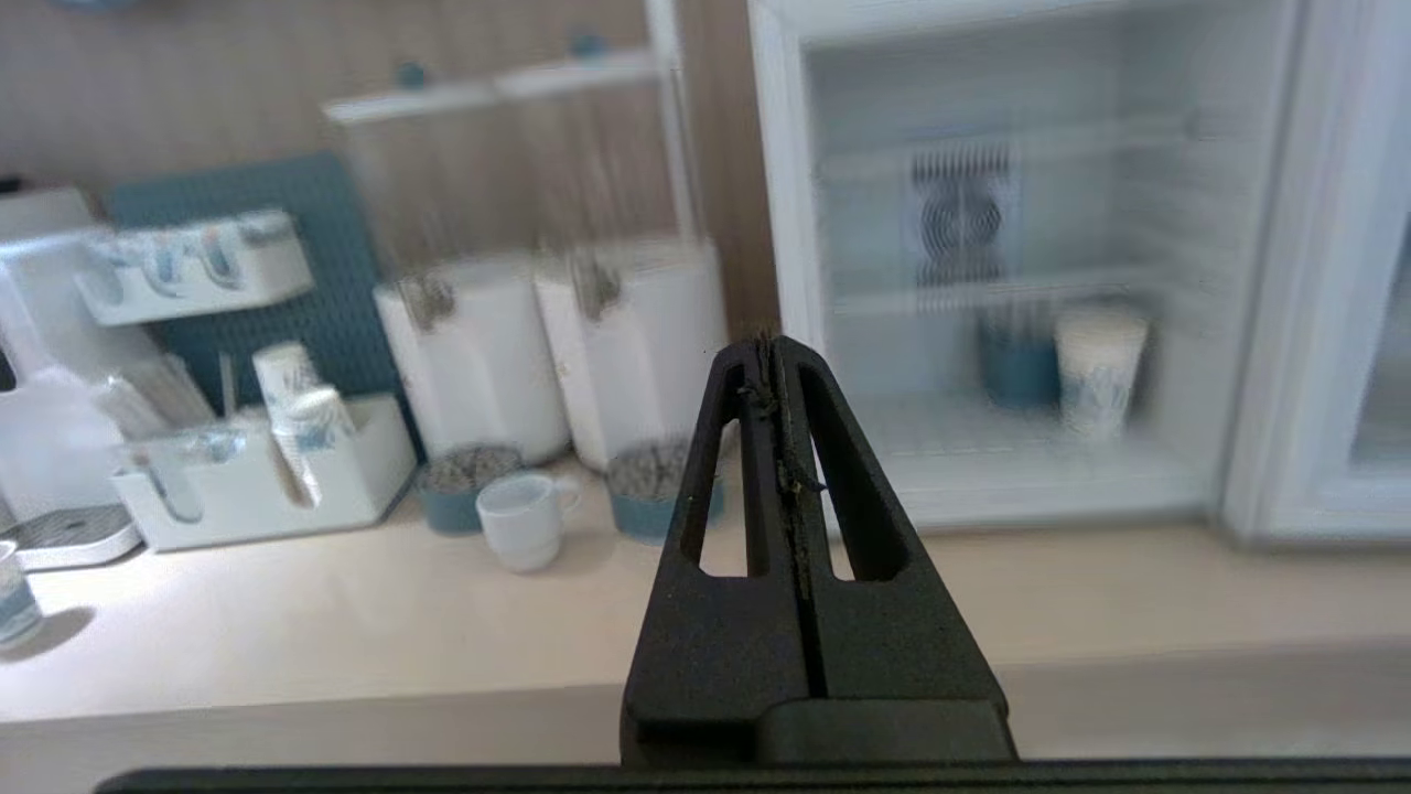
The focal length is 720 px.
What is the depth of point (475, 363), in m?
0.813
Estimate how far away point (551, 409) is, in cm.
87.6
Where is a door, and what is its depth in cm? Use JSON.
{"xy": [1341, 332], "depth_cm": 49.0}
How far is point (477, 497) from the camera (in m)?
0.761
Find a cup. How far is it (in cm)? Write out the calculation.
Pixel: (517, 521)
Edge pixels: (514, 474), (541, 569)
Span in pixels = √((541 - 514)² + (569 - 474)²) = 99 px
Physical span ≈ 9.8 cm
Distance = focal length × physical span / span in pixels = 720 × 9.8 / 99 = 71.3 cm
